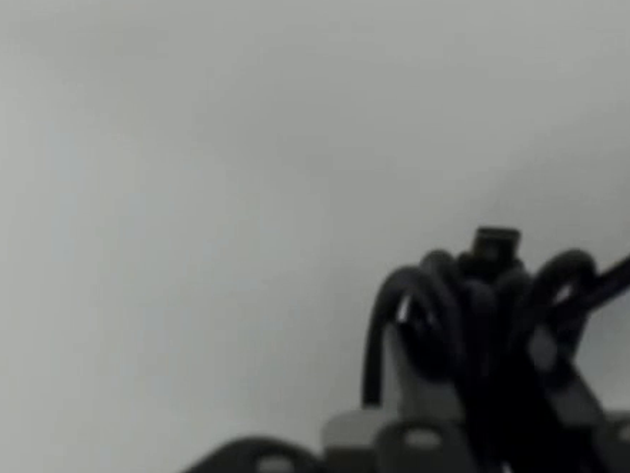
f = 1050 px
the spot at (x=270, y=37) camera distance:
230 millimetres
camera depth of the spot at (x=536, y=186):
245 millimetres
estimated depth of the spot at (x=226, y=152):
238 millimetres
measured depth of the spot at (x=330, y=266):
248 millimetres
sensor-to-spot at (x=409, y=9) distance:
230 millimetres
Euclidean the spot at (x=536, y=186)–the spot at (x=409, y=9):
51 millimetres
